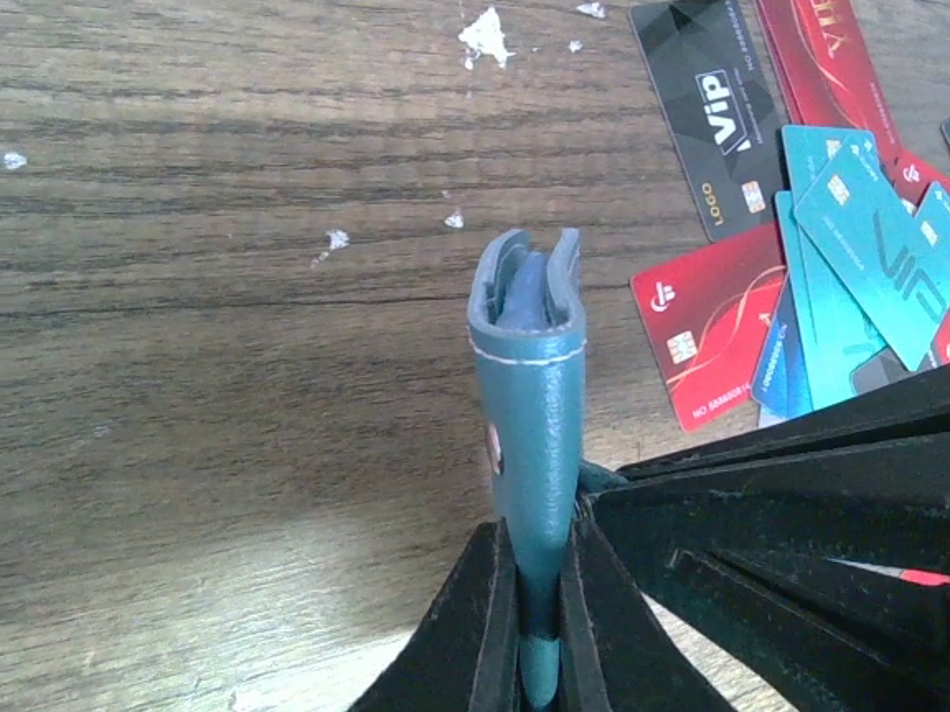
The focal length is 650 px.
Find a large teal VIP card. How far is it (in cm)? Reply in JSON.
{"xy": [845, 327], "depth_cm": 24.5}
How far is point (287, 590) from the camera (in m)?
0.151
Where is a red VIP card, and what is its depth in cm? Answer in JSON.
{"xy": [710, 300], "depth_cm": 21.9}
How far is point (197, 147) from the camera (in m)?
0.153
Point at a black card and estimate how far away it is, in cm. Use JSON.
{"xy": [698, 46], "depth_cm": 23.0}
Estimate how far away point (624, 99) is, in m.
0.213
